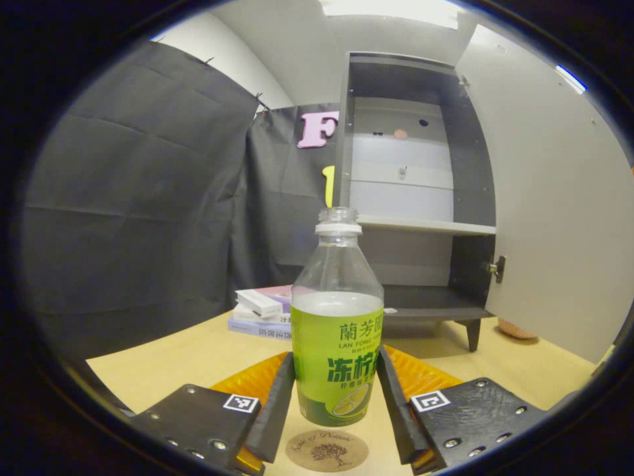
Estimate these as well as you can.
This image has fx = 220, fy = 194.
Input: Is it the case that the cabinet located at (413, 192) is closer to the camera than the bottle located at (337, 330)?
[A] Yes
[B] No
Output: B
Input: Given point (465, 291) and point (155, 262), return the one farther from the camera.
[A] point (155, 262)
[B] point (465, 291)
Output: A
Input: Less than 61cm between the lens and point (246, 207)?
[A] No
[B] Yes
Output: A
Input: Which is closest to the camera between point (339, 391) and point (488, 344)?
[A] point (488, 344)
[B] point (339, 391)
Output: B
Input: Is point (477, 324) out past 60cm from the camera?
[A] Yes
[B] No
Output: B
Input: How far back from the lens is point (438, 169)?
[A] 106.8cm
[B] 63.0cm
Output: B
